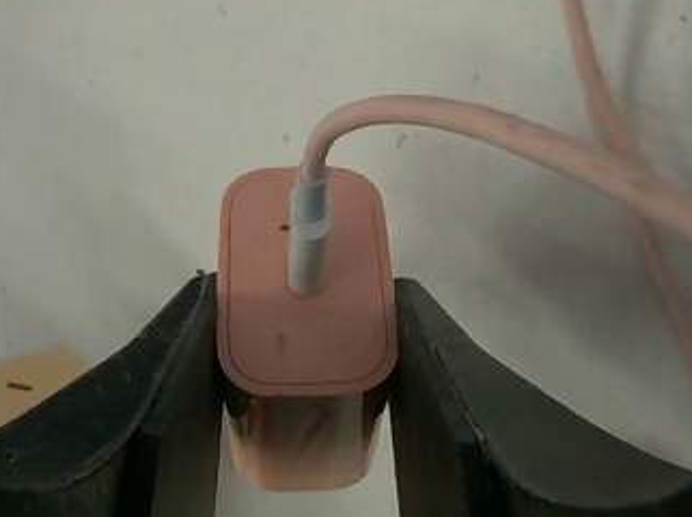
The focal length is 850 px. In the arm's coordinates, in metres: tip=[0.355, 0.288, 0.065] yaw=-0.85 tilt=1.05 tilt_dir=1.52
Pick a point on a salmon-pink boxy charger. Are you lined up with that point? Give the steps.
Salmon-pink boxy charger: pixel (307, 289)
Going straight down, the gripper lands at: (501, 246)
Error right in the image ≈ 0.013 m (as if seen from straight overhead; perspective puts the point's pixel left of the landing spot)
Error up in the image ≈ 0.007 m (as if seen from straight overhead; perspective puts the point's pixel below the landing spot)
Image right, in the arm's axes = (cos(yaw), sin(yaw)) = (cos(-0.85), sin(-0.85)) = (0.660, -0.751)
Image up, in the arm's axes = (-sin(yaw), cos(yaw)) = (0.751, 0.660)
Move = error right · image right + error up · image up = 0.013 · (0.660, -0.751) + 0.007 · (0.751, 0.660) = (0.014, -0.005) m
Goal = tip + move = (0.355, 0.288) + (0.014, -0.005) = (0.369, 0.283) m
Distance to move = √(0.014² + (-0.005)²) = 0.015 m
Lined up (within 0.02 m)? 0.015 < 0.02, so yes
